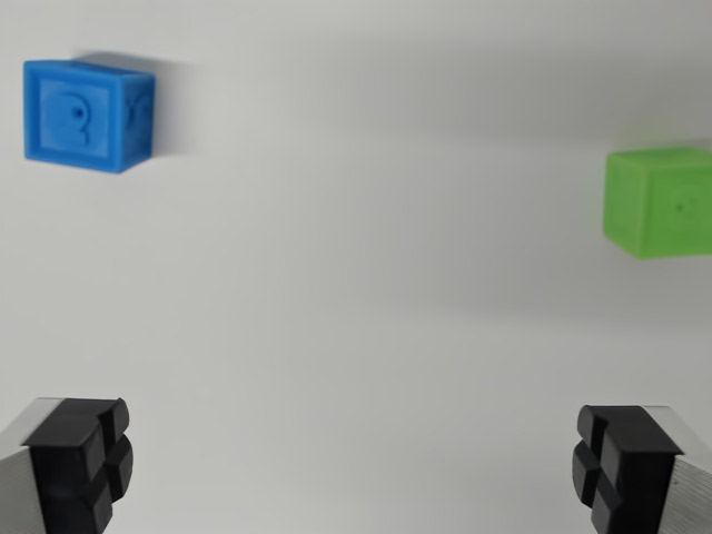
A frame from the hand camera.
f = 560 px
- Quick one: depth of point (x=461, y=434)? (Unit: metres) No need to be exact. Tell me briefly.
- The range from the camera to point (x=461, y=434) is 0.43 m.
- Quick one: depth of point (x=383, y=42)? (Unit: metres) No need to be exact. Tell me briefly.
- The range from the camera to point (x=383, y=42) is 0.34 m.
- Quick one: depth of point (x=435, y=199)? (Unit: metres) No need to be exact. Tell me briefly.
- The range from the camera to point (x=435, y=199) is 0.38 m.
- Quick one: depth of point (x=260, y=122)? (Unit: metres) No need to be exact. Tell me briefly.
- The range from the camera to point (x=260, y=122) is 0.36 m.
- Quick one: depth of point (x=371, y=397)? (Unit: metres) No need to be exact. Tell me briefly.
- The range from the camera to point (x=371, y=397) is 0.42 m.
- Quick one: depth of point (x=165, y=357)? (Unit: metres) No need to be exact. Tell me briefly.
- The range from the camera to point (x=165, y=357) is 0.42 m.
